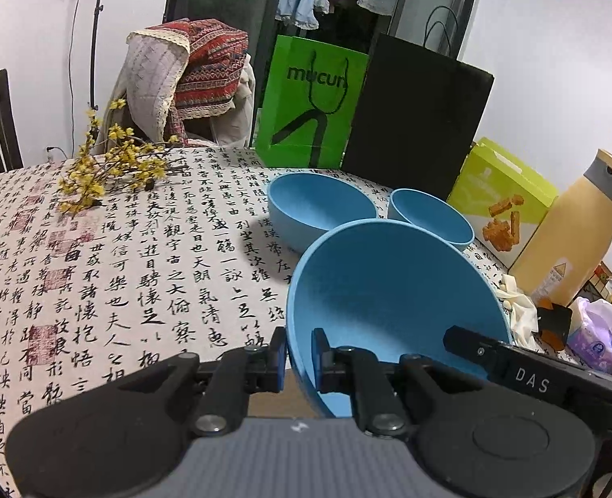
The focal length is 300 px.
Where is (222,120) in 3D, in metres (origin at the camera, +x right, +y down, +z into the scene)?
(-0.332, -0.518, 1.103)

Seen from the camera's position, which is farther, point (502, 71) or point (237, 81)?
point (502, 71)

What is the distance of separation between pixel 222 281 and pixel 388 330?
0.203 meters

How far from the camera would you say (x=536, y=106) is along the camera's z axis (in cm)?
170.3

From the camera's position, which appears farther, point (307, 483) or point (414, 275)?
point (414, 275)

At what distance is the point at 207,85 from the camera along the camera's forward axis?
2.990 feet

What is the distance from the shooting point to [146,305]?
11.34 inches

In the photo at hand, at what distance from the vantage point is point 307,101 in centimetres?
54.1

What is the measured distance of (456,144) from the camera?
56.5cm

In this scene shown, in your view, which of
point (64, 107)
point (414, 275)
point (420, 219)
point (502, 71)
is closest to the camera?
point (414, 275)

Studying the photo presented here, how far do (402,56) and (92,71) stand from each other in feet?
5.075

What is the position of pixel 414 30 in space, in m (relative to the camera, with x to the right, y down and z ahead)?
(0.896, -1.795, 1.890)

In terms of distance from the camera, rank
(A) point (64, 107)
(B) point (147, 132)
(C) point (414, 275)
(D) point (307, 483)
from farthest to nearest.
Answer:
(A) point (64, 107)
(B) point (147, 132)
(C) point (414, 275)
(D) point (307, 483)

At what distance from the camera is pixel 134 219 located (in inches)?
15.45

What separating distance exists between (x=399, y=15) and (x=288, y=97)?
6.877 ft

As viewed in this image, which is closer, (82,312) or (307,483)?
(307,483)

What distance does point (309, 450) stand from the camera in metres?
0.050

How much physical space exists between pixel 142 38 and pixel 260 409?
1181 millimetres

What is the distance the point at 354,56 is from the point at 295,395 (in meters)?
0.584

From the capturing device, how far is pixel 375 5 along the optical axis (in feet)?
7.148

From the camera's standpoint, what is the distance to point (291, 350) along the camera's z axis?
0.417 ft

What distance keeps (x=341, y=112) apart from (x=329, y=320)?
0.509 m

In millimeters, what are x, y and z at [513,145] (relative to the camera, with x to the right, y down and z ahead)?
(1724, -876, 1970)
